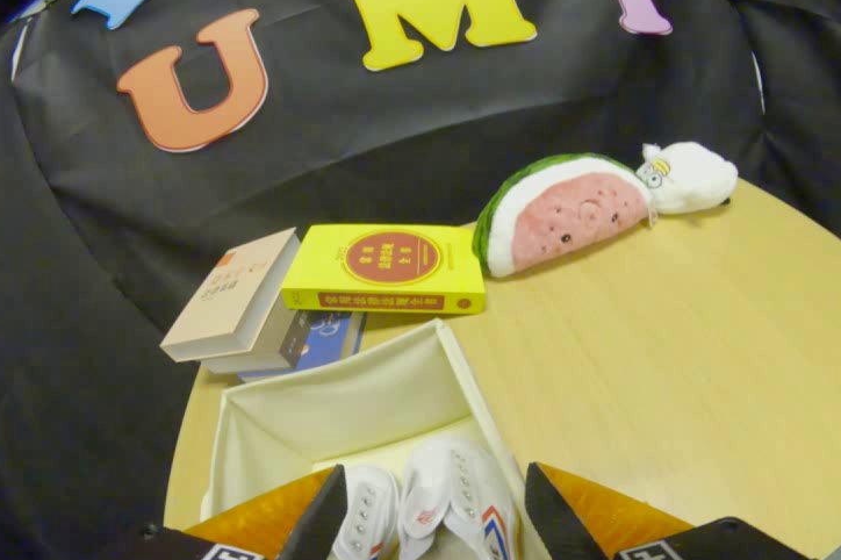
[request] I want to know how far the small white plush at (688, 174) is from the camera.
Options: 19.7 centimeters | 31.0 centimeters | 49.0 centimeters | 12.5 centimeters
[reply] 49.0 centimeters
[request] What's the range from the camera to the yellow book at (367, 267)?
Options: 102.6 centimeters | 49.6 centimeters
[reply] 49.6 centimeters
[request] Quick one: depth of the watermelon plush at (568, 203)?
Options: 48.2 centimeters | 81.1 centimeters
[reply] 48.2 centimeters
